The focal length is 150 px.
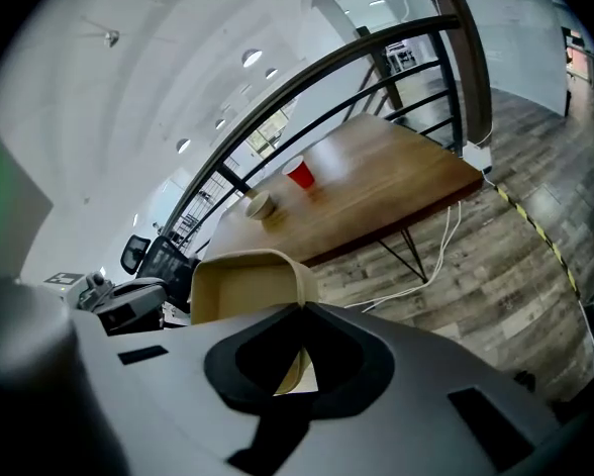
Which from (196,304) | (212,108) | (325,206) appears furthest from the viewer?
(212,108)

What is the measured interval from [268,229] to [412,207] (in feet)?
1.204

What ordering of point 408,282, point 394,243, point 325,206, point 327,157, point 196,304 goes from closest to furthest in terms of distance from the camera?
point 196,304 < point 325,206 < point 327,157 < point 408,282 < point 394,243

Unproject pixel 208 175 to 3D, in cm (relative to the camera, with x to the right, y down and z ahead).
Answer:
(-55.2, -38.3, 83.0)

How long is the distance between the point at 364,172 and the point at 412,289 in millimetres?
750

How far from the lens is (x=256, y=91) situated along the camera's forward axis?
13.146ft

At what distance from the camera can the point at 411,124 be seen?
1.320 metres

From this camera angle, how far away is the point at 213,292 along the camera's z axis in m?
0.200

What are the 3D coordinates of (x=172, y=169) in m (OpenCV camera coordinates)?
(-4.207, -2.239, 4.006)

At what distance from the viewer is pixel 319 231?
314mm

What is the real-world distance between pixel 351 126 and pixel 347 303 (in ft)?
3.134

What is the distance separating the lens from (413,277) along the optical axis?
72.2 centimetres

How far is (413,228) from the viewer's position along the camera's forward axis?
846 millimetres

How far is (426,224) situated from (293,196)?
909 mm

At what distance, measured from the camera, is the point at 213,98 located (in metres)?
3.441

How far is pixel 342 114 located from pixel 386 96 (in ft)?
2.098

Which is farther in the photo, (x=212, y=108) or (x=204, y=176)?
(x=212, y=108)

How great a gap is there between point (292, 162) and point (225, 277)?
0.381 m

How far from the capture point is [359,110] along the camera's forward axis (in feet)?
5.051

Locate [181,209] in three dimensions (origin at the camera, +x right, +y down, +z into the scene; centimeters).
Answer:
(-91.3, -21.2, 102.9)

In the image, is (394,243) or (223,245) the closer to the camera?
(223,245)

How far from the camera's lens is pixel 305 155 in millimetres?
596

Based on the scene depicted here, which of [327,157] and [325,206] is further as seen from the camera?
[327,157]
